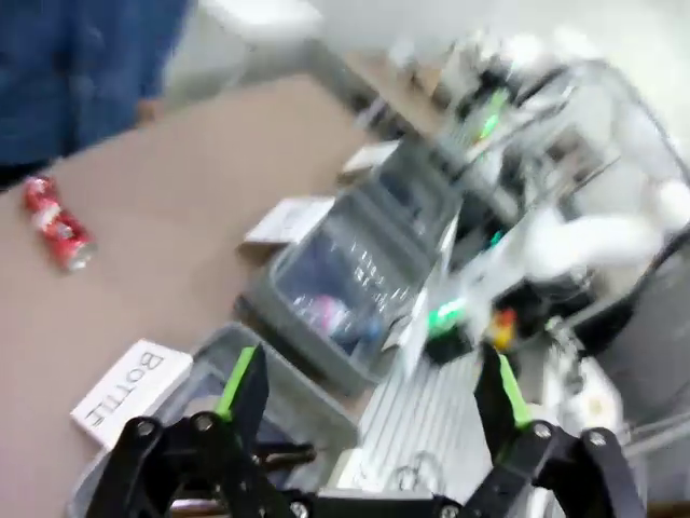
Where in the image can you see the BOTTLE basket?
(221, 343)

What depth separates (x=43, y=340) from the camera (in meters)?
0.35

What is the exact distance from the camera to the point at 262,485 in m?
0.08

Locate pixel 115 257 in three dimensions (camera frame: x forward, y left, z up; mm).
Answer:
(493, 311, 14)

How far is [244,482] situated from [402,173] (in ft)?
2.94

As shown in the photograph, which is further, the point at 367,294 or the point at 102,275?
the point at 367,294

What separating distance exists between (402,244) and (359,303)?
0.15 meters

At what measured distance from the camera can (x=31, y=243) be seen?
406 mm

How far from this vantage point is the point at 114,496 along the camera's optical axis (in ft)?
0.22

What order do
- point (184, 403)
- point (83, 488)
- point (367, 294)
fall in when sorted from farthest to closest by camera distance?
point (367, 294), point (184, 403), point (83, 488)

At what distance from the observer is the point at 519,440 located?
0.285 feet

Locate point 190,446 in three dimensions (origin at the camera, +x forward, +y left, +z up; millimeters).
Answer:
(90, 38, -46)

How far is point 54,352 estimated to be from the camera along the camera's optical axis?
0.36m

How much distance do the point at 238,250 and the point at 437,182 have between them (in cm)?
52.3

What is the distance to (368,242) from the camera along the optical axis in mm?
741

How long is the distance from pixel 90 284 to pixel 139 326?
0.289 ft

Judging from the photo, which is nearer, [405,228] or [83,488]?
[83,488]

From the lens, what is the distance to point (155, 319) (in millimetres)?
481
